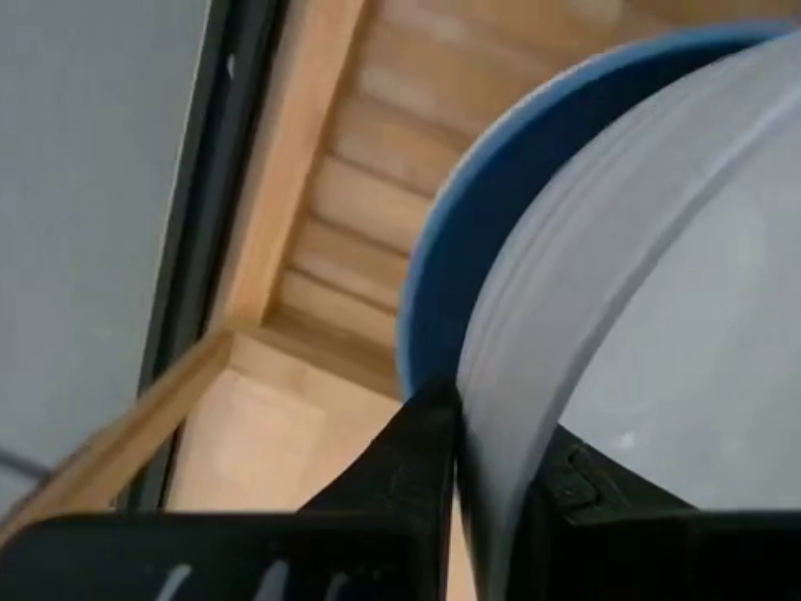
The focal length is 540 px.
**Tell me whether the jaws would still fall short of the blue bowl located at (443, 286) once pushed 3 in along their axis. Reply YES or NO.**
NO

